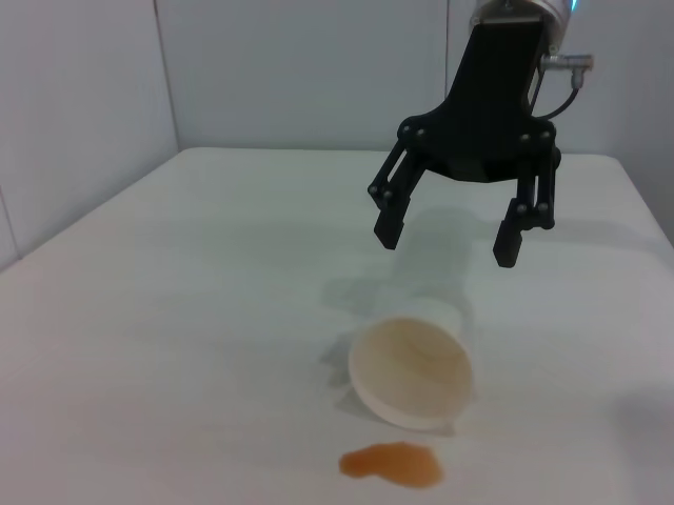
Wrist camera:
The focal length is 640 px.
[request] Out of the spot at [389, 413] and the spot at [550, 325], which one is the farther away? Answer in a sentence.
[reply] Between the spot at [389, 413] and the spot at [550, 325], the object deeper in the scene is the spot at [550, 325].
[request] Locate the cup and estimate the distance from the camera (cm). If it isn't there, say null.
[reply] [410, 367], 41.3 centimeters
